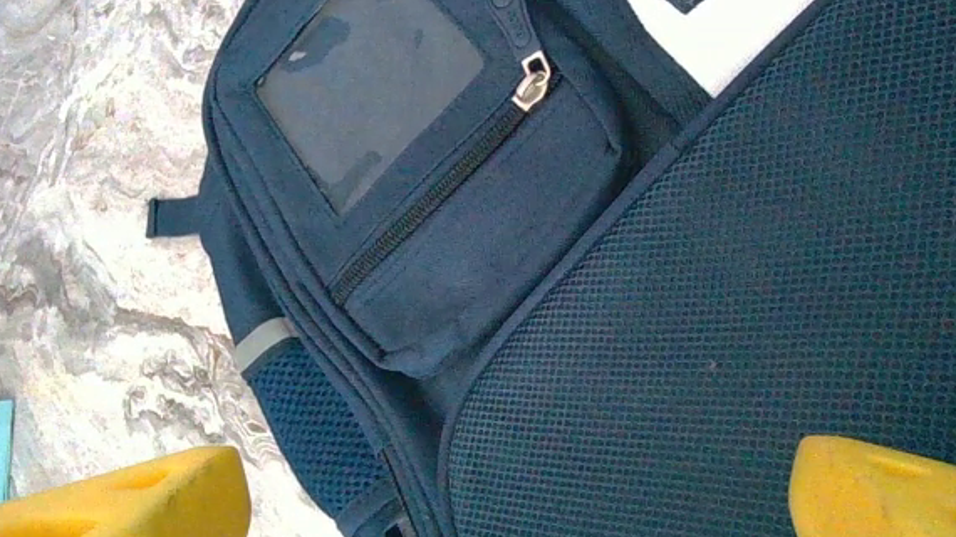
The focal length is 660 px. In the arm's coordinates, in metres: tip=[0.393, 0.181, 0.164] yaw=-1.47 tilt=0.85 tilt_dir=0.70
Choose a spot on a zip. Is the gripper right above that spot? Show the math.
Zip: pixel (507, 7)
Going straight down, the gripper lands at: (692, 431)
Error right in the image ≈ -0.051 m
Error up in the image ≈ 0.130 m
Image right, in the arm's axes = (cos(yaw), sin(yaw)) = (cos(-1.47), sin(-1.47)) = (0.101, -0.995)
Image up, in the arm's axes = (-sin(yaw), cos(yaw)) = (0.995, 0.101)
Move = error right · image right + error up · image up = -0.051 · (0.101, -0.995) + 0.130 · (0.995, 0.101) = (0.124, 0.064) m
Goal = tip + move = (0.393, 0.181) + (0.124, 0.064) = (0.517, 0.245) m
Distance to move = √(0.124² + 0.064²) = 0.140 m
Lined up (within 0.02 m)? 0.140 ≥ 0.02, so no
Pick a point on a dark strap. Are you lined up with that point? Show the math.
Dark strap: pixel (171, 217)
Going straight down, the gripper lands at: (692, 431)
Error right in the image ≈ -0.342 m
Error up in the image ≈ 0.114 m
Image right, in the arm's axes = (cos(yaw), sin(yaw)) = (cos(-1.47), sin(-1.47)) = (0.101, -0.995)
Image up, in the arm's axes = (-sin(yaw), cos(yaw)) = (0.995, 0.101)
Move = error right · image right + error up · image up = -0.342 · (0.101, -0.995) + 0.114 · (0.995, 0.101) = (0.079, 0.352) m
Goal = tip + move = (0.393, 0.181) + (0.079, 0.352) = (0.472, 0.533) m
Distance to move = √(0.079² + 0.352²) = 0.361 m
Lined up (within 0.02 m)? 0.361 ≥ 0.02, so no
